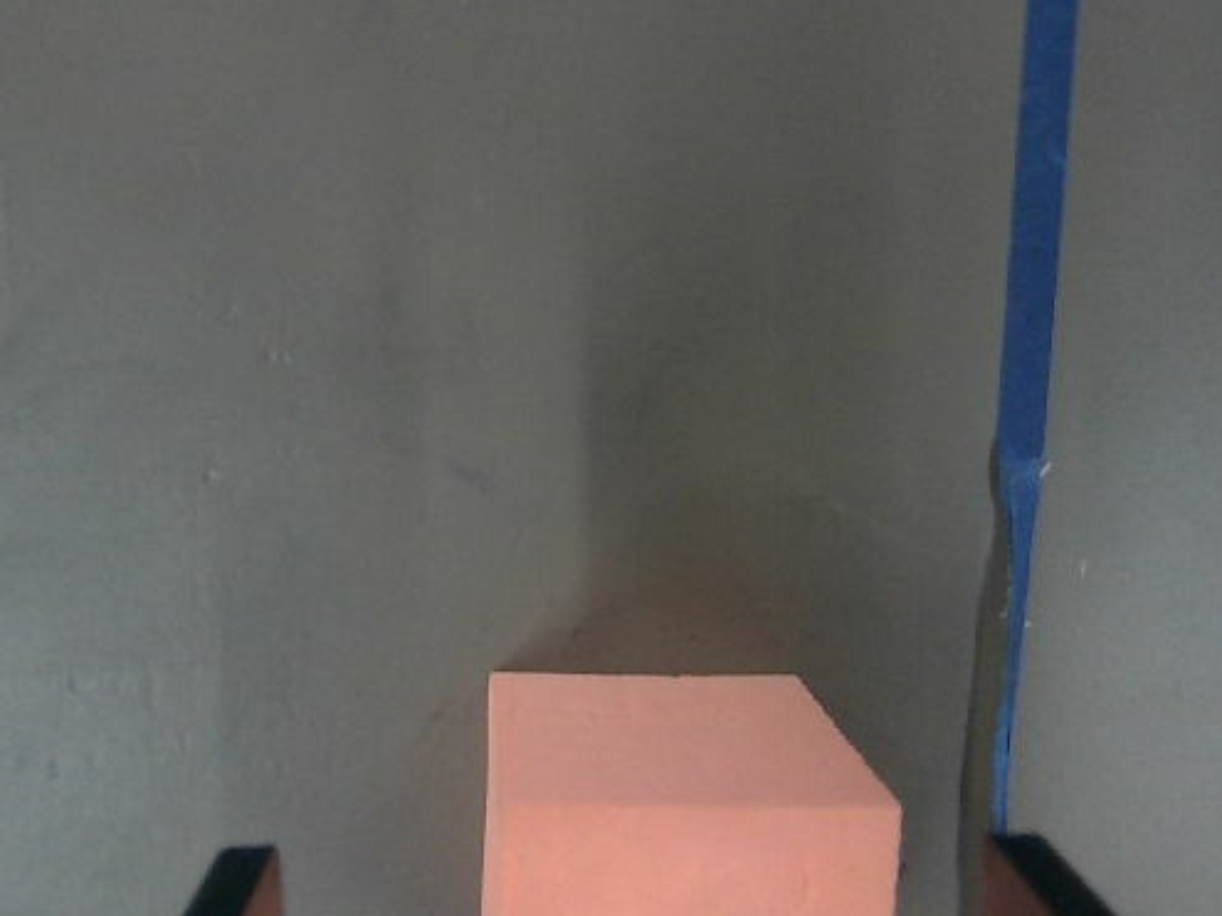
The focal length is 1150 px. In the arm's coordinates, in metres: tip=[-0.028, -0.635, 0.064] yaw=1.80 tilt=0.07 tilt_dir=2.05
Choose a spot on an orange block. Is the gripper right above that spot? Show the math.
Orange block: at (694, 843)
Going straight down, the gripper lands at: (617, 846)
Error right in the picture ≈ 0.011 m
Error up in the picture ≈ 0.000 m
Picture right, in the arm's axes = (cos(yaw), sin(yaw)) = (cos(1.80), sin(1.80)) = (-0.227, 0.974)
Picture up, in the arm's axes = (-sin(yaw), cos(yaw)) = (-0.974, -0.227)
Move = error right * picture right + error up * picture up = 0.011 * (-0.227, 0.974) + 0.000 * (-0.974, -0.227) = (-0.002, 0.011) m
Target = tip + move = (-0.028, -0.635) + (-0.002, 0.011) = (-0.030, -0.624) m
Length of the move = sqrt((-0.002)^2 + 0.011^2) = 0.011 m
Lined up (within 0.02 m)? 0.011 < 0.02, so yes
